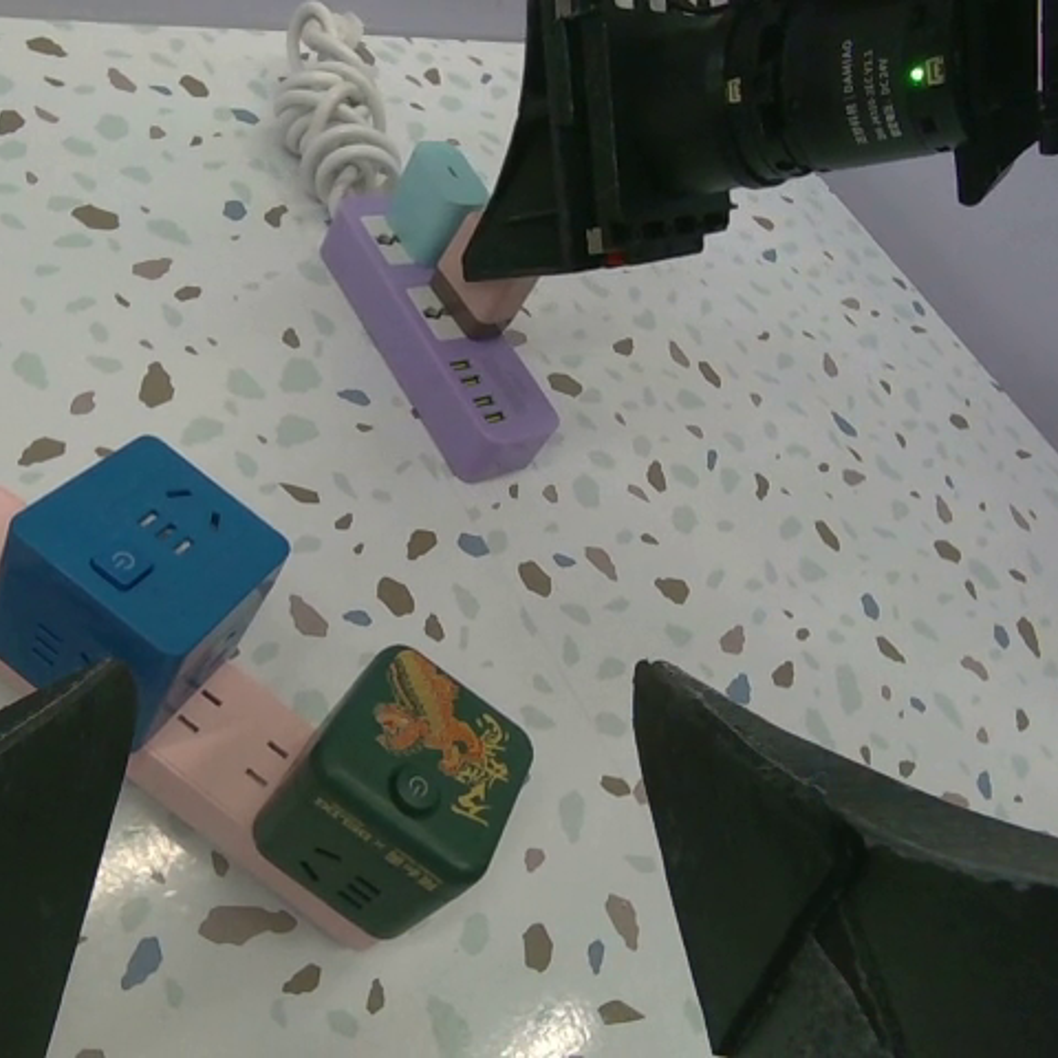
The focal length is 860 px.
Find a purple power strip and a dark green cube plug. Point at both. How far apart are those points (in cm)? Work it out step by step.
Purple power strip: pixel (474, 395), depth ≈ 39.7 cm
Dark green cube plug: pixel (393, 814), depth ≈ 22.3 cm
Gap in the image plane ≈ 14.0 cm
Depth gap = 39.7 - 22.3 = 17.4 cm
Distance = sqrt(gap in the image plane^2 + depth gap^2) = sqrt(14.0^2 + 17.4^2) = 22.3 cm
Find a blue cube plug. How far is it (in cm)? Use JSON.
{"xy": [137, 563], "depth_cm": 23.0}
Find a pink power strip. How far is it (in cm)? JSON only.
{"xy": [225, 750], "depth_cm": 27.6}
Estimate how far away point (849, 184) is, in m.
0.735
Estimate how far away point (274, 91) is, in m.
0.510
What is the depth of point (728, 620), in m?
0.429
